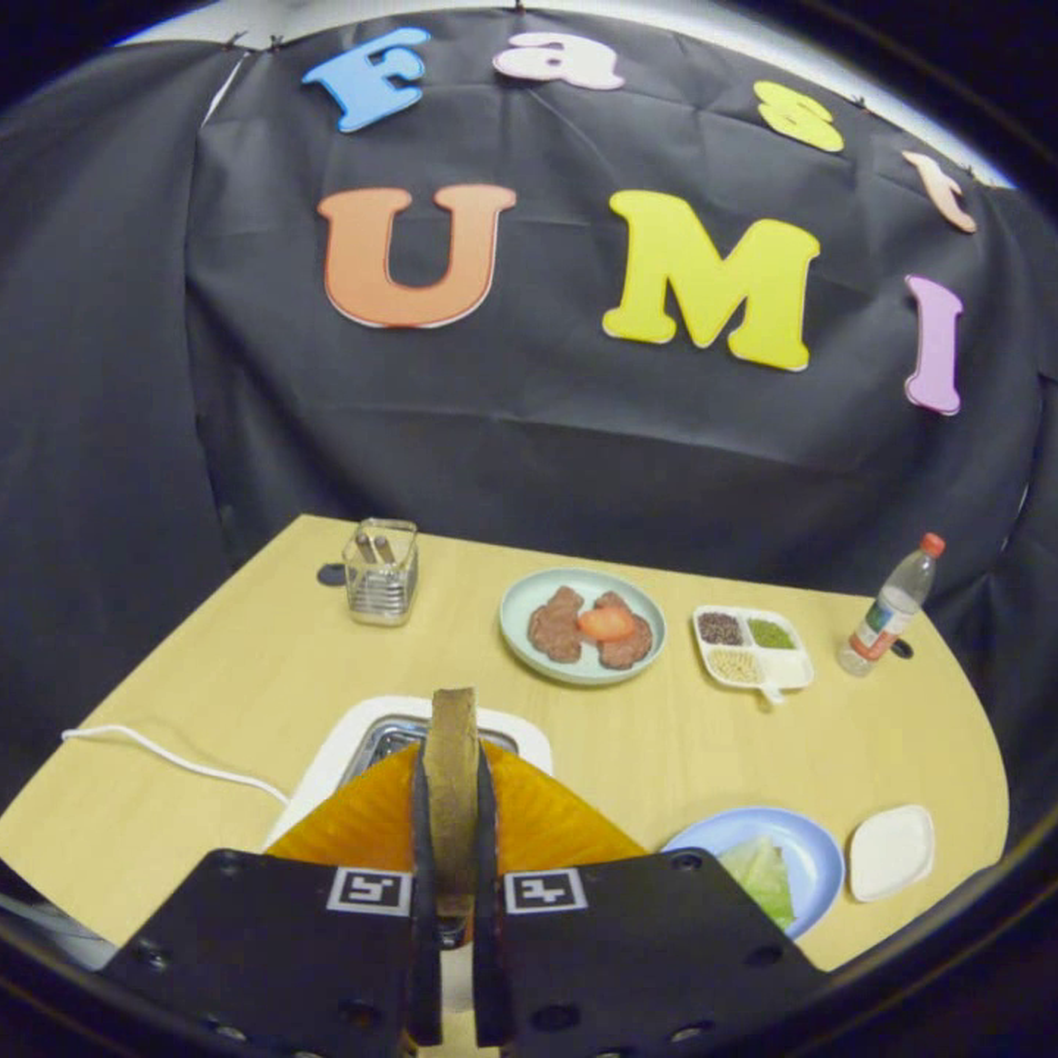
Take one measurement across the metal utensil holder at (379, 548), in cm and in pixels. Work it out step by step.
Physical span ≈ 7.9 cm
Opposite edges: (346, 572), (418, 572)
Apparent span = 418 - 346 = 72 px
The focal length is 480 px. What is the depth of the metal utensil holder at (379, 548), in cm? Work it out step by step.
Distance from the camera = focal length · physical span / apparent span = 480 · 7.9 / 72 = 52.7 cm
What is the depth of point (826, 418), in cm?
61.5
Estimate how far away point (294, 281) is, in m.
0.66
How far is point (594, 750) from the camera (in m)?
0.39
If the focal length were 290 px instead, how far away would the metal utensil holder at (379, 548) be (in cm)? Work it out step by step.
Distance from the camera = focal length · physical span / apparent span = 290 · 7.9 / 72 = 31.8 cm
